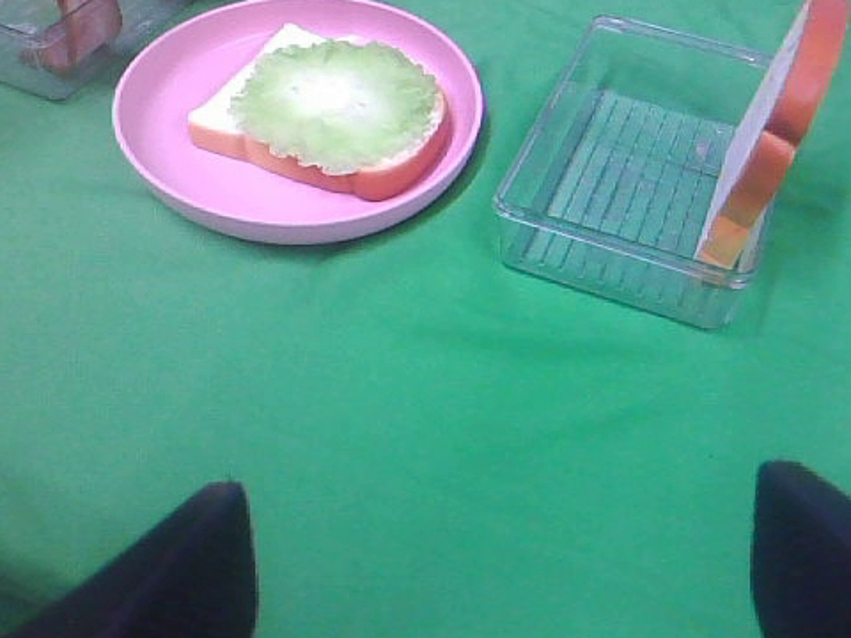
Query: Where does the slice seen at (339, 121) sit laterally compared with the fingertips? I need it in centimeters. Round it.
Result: 8 to the left
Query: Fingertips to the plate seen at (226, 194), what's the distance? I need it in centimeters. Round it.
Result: 41
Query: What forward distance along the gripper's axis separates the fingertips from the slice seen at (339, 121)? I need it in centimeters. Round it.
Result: 40
